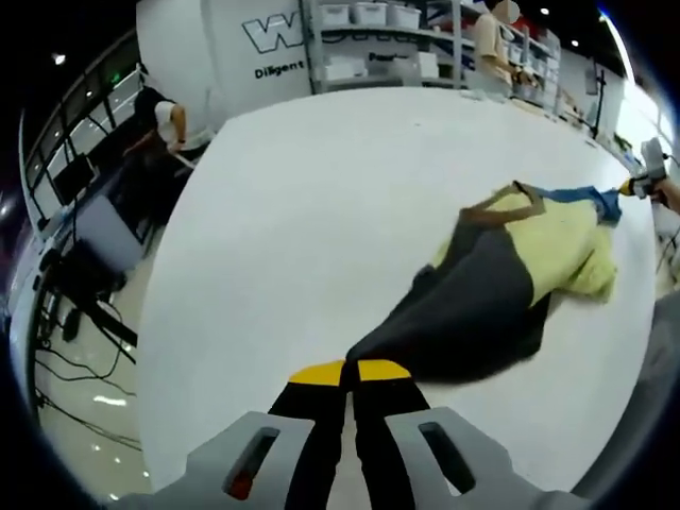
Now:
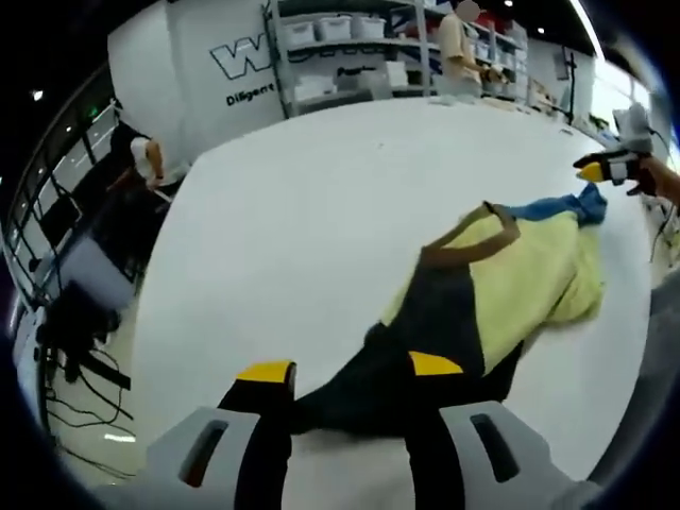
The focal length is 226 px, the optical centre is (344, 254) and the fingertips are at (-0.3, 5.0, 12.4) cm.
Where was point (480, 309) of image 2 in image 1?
[519, 255]
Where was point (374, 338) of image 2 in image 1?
[425, 280]
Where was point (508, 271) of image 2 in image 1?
[536, 235]
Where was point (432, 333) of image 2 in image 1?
[471, 276]
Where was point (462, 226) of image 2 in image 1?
[497, 197]
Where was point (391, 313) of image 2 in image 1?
[438, 258]
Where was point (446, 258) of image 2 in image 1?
[484, 219]
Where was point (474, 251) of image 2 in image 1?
[508, 215]
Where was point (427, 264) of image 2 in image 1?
[467, 222]
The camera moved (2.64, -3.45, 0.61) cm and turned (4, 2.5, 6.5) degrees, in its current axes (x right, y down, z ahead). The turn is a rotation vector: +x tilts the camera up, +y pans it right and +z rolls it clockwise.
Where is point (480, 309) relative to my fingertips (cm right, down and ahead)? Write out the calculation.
In image 1: (519, 255)
Lens distortion: too large to triangulate
Depth ≈ 14.1 cm
Right of the camera ≈ 10.0 cm
Down from the camera ≈ 4.1 cm
Offset = (right, down, depth) - fingertips = (10.0, 4.1, 14.1) - (-0.3, 5.0, 12.4) = (10.3, -0.9, 1.7) cm
Between the fingers? no
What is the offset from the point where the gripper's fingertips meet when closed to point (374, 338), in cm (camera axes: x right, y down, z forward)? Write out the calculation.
In image 1: (425, 280)
Lens distortion: small
Without the rotation = (425, 280) rotated by (-4, -2.5, -6.5) degrees = (418, 287)
Shift in y = 287 - 338 = -51 px
Pixels from centre = 287 - 254 = 33 px
Depth = (focal length × move down - pixels from centre × move ahead) / shift = (226 × (-3.45) - 33 × 0.61) / (-51) = (-779.7 - 20.13) / (-51) = -799.83 / (-51) = 15.7 cm
Right of the camera ≈ 2.2 cm
Down from the camera ≈ 6.1 cm
Offset = (right, down, depth) - fingertips = (2.2, 6.1, 15.7) - (-0.3, 5.0, 12.4) = (2.5, 1.1, 3.3) cm
Between the fingers? no
